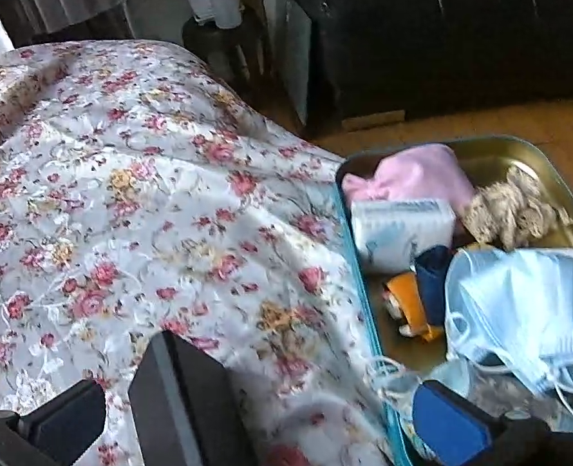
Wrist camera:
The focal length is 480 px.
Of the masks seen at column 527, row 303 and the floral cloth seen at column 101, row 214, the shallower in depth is the masks.
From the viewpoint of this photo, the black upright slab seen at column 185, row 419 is twenty-two centimetres away.
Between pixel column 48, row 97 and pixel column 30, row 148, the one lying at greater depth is pixel column 48, row 97.
